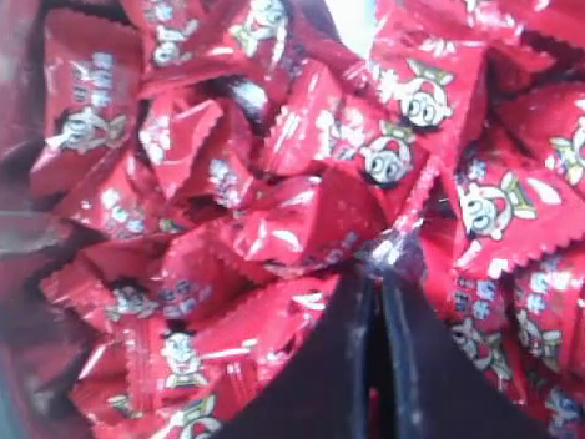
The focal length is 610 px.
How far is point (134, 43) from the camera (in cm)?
15.8
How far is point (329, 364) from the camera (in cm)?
8.3
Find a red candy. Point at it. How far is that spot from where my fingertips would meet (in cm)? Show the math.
Where the fingertips would meet: pixel (378, 316), depth ≈ 12.0 cm
Red candy: pixel (92, 55), depth ≈ 15.2 cm
Forward = object depth - fingertip depth = 15.2 - 12.0 = 3.2 cm
Right of the fingertips ≈ -7.0 cm
Down from the fingertips ≈ -5.6 cm
Distance = sqrt(forward^2 + right^2 + down^2) = sqrt(3.2^2 + (-7.0)^2 + (-5.6)^2) = 9.5 cm
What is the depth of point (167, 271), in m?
0.149
